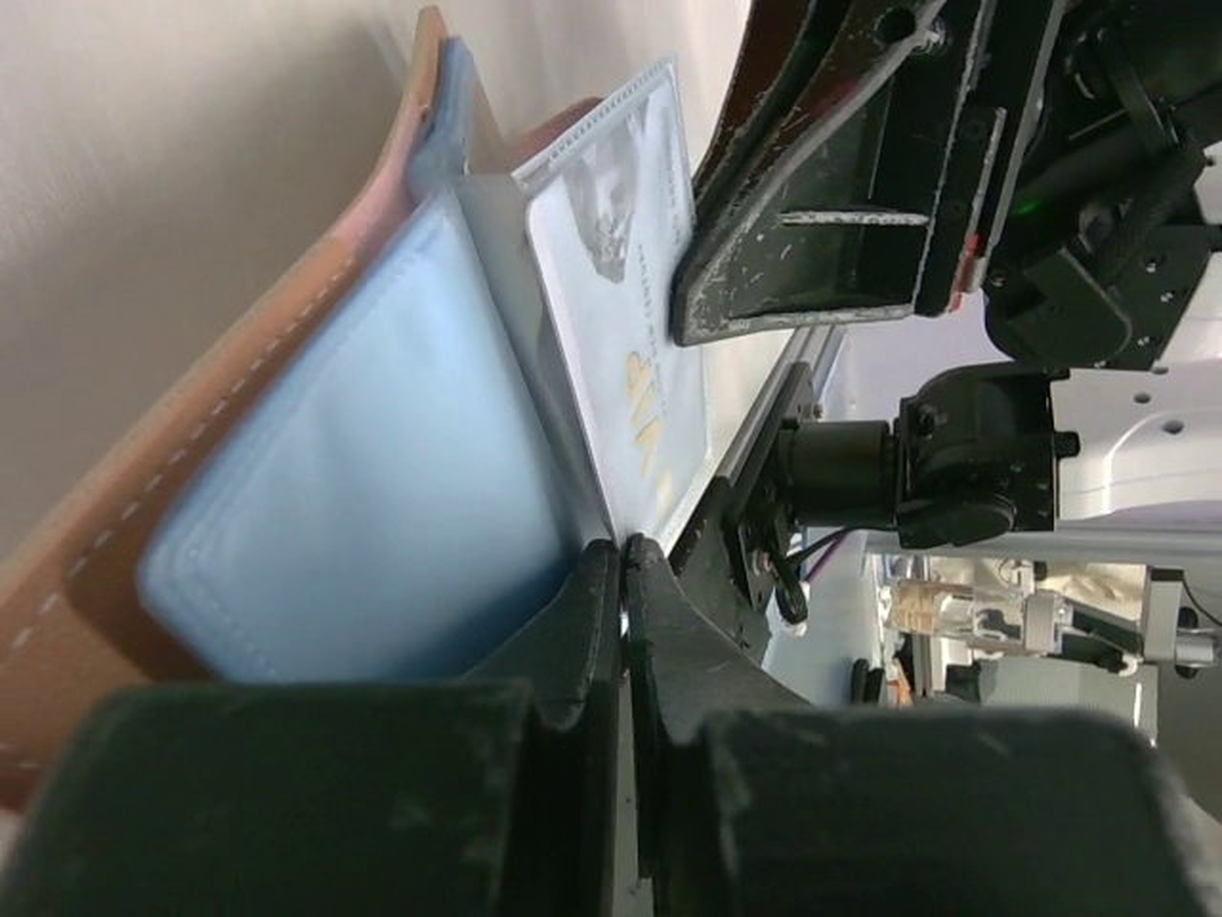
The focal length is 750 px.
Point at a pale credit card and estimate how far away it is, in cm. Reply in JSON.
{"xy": [613, 211], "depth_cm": 11.7}
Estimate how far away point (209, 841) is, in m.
0.030
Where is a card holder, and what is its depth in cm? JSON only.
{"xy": [375, 530], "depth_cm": 8.5}
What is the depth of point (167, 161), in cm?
11.6
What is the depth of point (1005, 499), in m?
0.367
